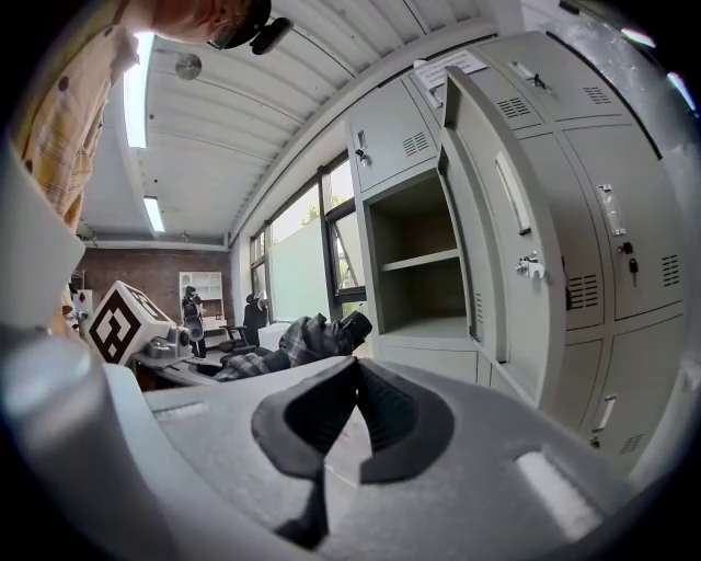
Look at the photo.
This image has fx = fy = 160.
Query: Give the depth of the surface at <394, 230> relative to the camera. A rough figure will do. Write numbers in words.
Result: six hundred ninety-six millimetres
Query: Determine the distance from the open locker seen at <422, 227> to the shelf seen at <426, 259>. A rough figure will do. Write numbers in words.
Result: four hundred fifteen millimetres
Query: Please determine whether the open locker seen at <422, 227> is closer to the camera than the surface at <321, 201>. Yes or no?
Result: yes
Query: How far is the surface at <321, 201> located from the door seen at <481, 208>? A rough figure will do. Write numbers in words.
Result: one thousand seven hundred ninety-seven millimetres
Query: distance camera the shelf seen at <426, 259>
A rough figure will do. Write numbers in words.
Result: four hundred thirty millimetres
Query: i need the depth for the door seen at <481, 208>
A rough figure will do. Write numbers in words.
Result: two hundred one millimetres
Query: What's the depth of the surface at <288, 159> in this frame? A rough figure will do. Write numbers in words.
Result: one thousand six hundred eighty-one millimetres
